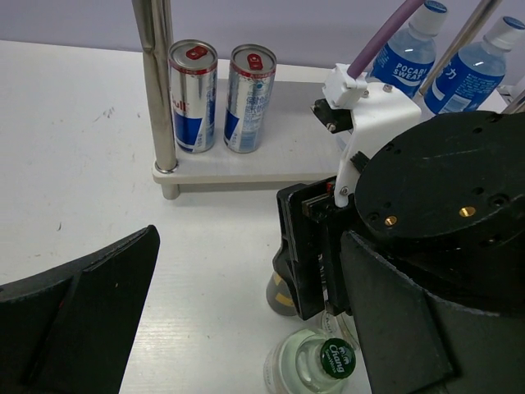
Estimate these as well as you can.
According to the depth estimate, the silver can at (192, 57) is 337mm from the camera.
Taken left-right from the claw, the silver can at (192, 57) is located 70mm left.
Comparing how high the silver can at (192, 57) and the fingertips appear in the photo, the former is higher.
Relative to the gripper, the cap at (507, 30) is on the right.
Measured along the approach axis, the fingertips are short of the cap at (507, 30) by 269mm.
